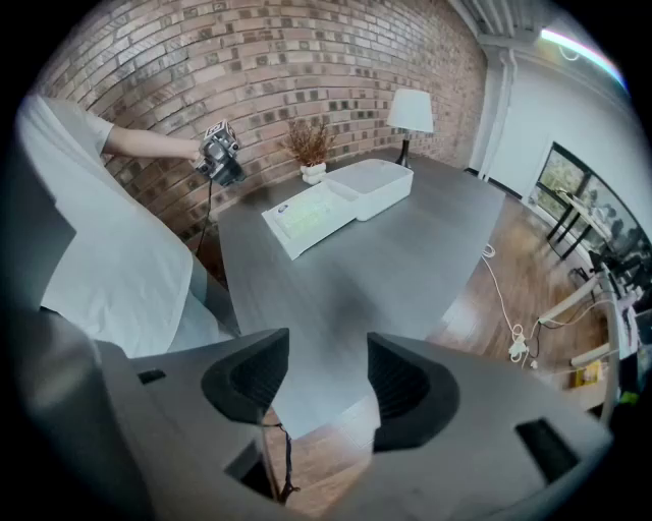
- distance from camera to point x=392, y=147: 92.9 cm
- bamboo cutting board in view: no
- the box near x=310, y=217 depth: 34.3 cm
